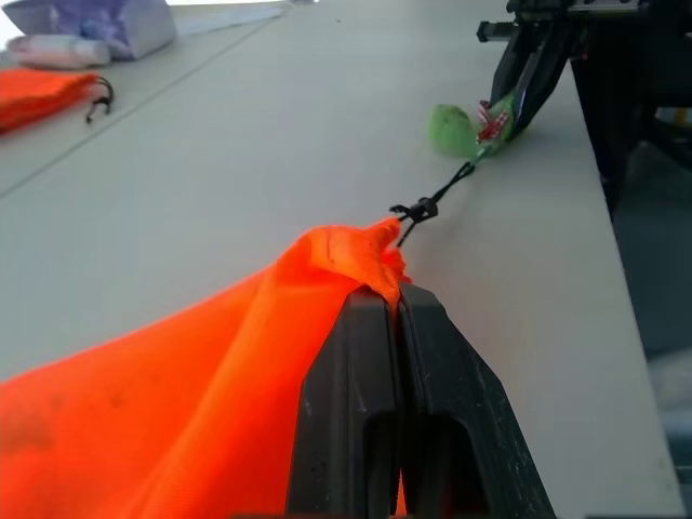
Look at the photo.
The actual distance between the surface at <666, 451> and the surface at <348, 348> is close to 5.1 inches.
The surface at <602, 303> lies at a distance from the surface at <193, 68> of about 18.7 inches.
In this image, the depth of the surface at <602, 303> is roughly 7.2 inches.
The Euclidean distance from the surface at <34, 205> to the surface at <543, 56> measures 13.3 inches.
